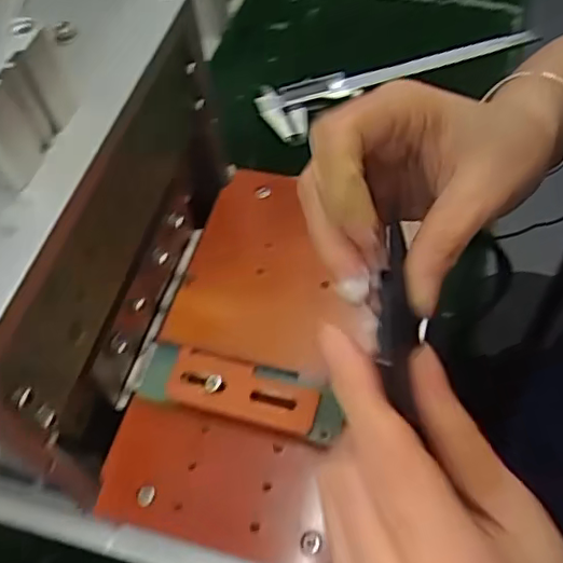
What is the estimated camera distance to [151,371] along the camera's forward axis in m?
0.351

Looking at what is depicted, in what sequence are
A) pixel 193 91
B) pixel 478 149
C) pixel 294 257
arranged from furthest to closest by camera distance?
1. pixel 294 257
2. pixel 193 91
3. pixel 478 149

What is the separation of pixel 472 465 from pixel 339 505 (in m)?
0.047

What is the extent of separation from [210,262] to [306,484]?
0.142m

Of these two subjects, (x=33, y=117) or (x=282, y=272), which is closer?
(x=33, y=117)

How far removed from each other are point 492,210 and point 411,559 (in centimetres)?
13.1

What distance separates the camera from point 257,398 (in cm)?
33.7

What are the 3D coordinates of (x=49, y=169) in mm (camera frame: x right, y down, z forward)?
(-95, -45, 265)

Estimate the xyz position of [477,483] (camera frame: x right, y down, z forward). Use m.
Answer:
(0.060, 0.062, 0.198)

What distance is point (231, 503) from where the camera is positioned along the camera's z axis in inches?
12.76

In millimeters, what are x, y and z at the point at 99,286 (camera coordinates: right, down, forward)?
(-84, 2, 299)

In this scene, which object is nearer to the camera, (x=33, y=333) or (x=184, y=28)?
(x=33, y=333)

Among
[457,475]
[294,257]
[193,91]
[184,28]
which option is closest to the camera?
[457,475]

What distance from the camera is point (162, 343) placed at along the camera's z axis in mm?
360

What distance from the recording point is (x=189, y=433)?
13.41 inches

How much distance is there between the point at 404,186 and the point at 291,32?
1.570 feet

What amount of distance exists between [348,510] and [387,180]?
136 millimetres

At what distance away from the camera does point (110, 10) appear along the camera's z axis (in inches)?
12.66

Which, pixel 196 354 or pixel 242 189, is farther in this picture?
pixel 242 189

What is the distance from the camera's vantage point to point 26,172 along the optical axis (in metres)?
0.259

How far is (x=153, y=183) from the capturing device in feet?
1.104

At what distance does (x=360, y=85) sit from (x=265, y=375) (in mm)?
383

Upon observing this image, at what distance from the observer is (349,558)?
0.181 meters
